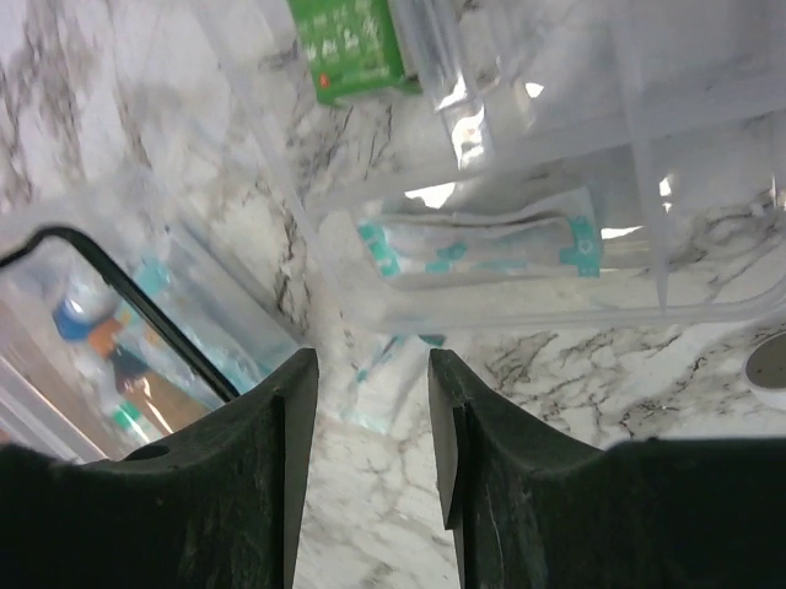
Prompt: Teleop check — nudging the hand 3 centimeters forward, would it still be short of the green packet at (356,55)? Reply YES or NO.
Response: YES.

